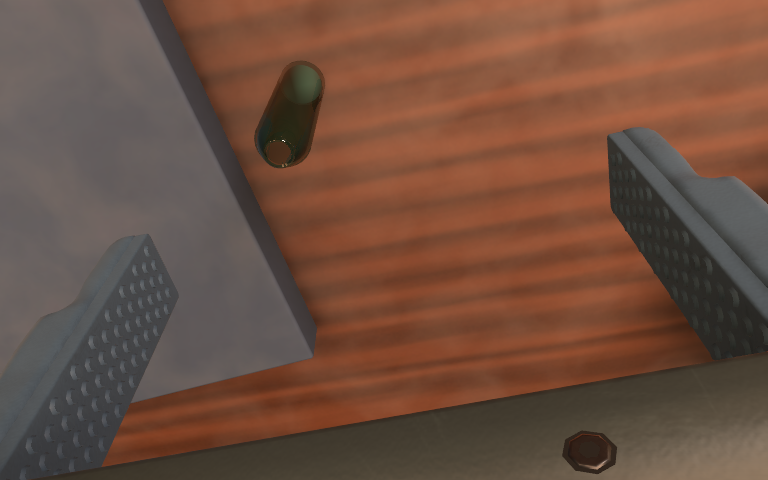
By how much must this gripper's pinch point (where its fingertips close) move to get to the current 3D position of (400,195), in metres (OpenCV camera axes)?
(0.010, -0.019, 0.181)

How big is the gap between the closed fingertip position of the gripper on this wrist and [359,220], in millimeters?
189

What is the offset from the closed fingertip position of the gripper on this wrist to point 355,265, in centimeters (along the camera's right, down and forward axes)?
(-1.5, 1.9, 20.4)

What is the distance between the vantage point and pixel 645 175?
122 mm

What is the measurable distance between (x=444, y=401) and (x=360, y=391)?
0.184ft

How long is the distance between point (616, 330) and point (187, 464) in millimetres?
357

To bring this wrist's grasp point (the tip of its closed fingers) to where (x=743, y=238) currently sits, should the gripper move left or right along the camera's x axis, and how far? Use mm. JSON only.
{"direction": "right", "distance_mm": 58}

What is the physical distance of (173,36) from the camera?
28.1 centimetres

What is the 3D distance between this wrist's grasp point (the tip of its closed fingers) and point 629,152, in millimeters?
59

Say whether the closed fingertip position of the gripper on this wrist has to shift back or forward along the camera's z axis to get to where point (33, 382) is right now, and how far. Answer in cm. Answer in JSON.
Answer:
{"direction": "back", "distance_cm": 4.4}

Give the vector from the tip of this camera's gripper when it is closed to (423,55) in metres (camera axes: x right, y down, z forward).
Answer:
(0.020, -0.082, 0.143)

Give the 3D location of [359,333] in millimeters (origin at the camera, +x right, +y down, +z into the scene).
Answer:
(-15, 57, 383)

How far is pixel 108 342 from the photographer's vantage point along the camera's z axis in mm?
126

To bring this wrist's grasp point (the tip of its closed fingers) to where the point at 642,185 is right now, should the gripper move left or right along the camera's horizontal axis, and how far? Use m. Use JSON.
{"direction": "right", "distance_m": 0.053}

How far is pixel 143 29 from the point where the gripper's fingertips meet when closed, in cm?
16.9

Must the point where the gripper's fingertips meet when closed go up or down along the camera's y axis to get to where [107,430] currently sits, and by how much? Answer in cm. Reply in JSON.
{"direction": "down", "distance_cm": 4.2}

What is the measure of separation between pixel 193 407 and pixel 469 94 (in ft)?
0.886

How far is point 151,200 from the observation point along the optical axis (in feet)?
0.992

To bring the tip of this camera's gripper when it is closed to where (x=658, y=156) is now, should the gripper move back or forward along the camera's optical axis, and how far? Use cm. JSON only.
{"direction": "back", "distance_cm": 2.7}

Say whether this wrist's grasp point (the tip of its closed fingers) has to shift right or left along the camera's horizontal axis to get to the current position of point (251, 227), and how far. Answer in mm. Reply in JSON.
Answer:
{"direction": "left", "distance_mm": 65}
